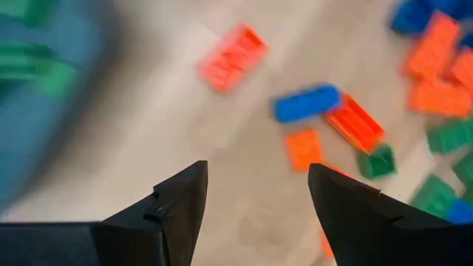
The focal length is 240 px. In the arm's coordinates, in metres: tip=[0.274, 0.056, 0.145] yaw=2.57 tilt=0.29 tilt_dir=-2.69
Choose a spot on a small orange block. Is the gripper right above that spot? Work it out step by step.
Small orange block: at (303, 144)
Spot straight below the gripper: (226, 139)
Offset right in the image ~ 0.080 m
Offset up in the image ~ -0.006 m
Image right, in the arm's axes = (cos(yaw), sin(yaw)) = (cos(2.57), sin(2.57)) = (-0.841, 0.541)
Image up, in the arm's axes = (-sin(yaw), cos(yaw)) = (-0.541, -0.841)
Move = offset right * image right + offset up * image up = 0.080 * (-0.841, 0.541) + (-0.006) * (-0.541, -0.841) = (-0.064, 0.048) m
New position = tip + move = (0.274, 0.056) + (-0.064, 0.048) = (0.210, 0.104) m
Length of the move = sqrt((-0.064)**2 + 0.048**2) = 0.080 m
Lined up (within 0.02 m)? 0.080 >= 0.02, so no
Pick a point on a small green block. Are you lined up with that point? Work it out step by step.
Small green block: at (451, 136)
Spot straight below the gripper: (226, 139)
Offset right in the image ~ 0.261 m
Offset up in the image ~ 0.000 m
Image right, in the arm's axes = (cos(yaw), sin(yaw)) = (cos(2.57), sin(2.57)) = (-0.841, 0.541)
Image up, in the arm's axes = (-sin(yaw), cos(yaw)) = (-0.541, -0.841)
Move = offset right * image right + offset up * image up = 0.261 * (-0.841, 0.541) + 0.000 * (-0.541, -0.841) = (-0.220, 0.141) m
New position = tip + move = (0.274, 0.056) + (-0.220, 0.141) = (0.054, 0.197) m
Length of the move = sqrt((-0.220)**2 + 0.141**2) = 0.261 m
Lined up (within 0.02 m)? 0.261 >= 0.02, so no
